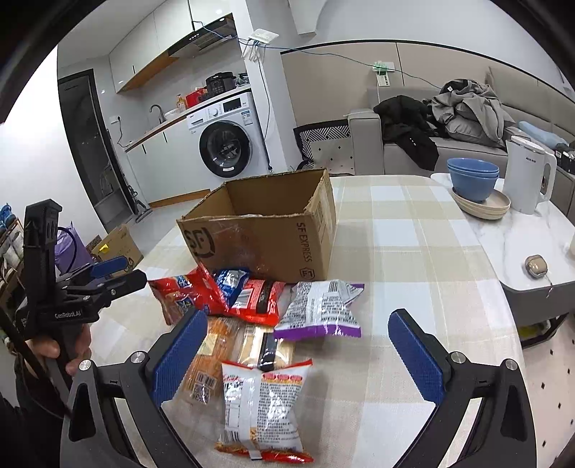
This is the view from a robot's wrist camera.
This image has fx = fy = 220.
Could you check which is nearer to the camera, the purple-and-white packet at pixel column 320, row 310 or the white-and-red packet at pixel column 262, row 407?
the white-and-red packet
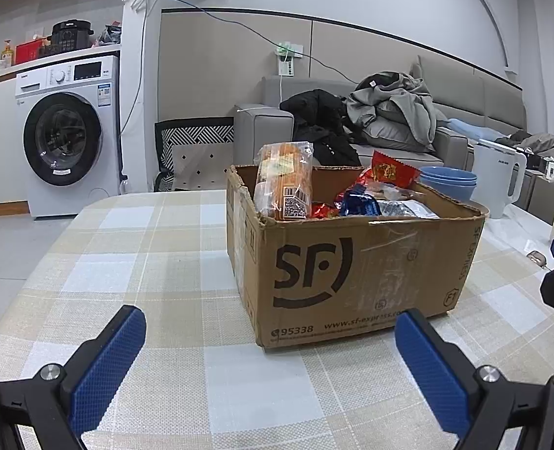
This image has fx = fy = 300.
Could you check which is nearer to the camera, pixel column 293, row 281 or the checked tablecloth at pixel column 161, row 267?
pixel column 293, row 281
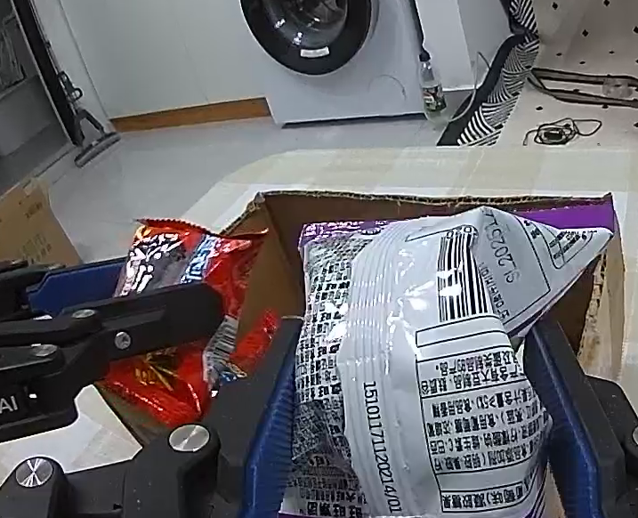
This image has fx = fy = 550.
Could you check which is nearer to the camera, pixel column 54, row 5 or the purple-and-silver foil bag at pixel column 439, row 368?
the purple-and-silver foil bag at pixel column 439, row 368
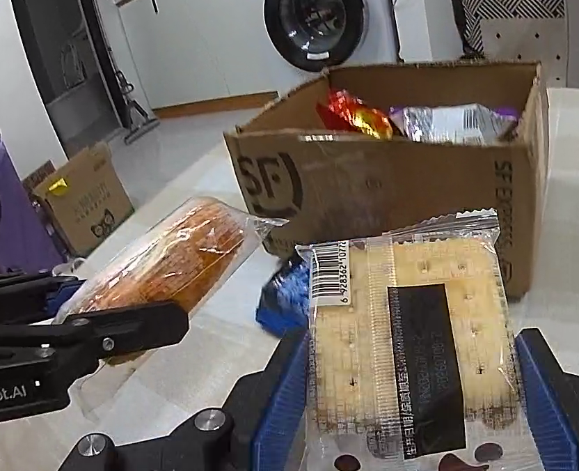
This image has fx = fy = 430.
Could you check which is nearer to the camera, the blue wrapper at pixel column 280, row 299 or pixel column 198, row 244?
pixel column 198, row 244
